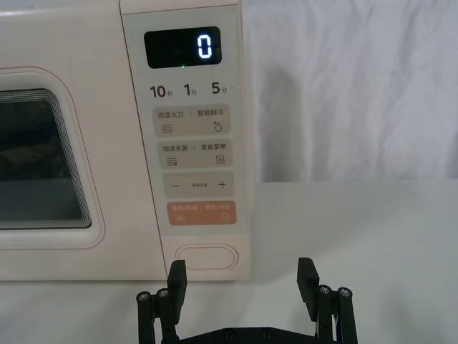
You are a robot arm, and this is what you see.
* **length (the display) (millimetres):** 52
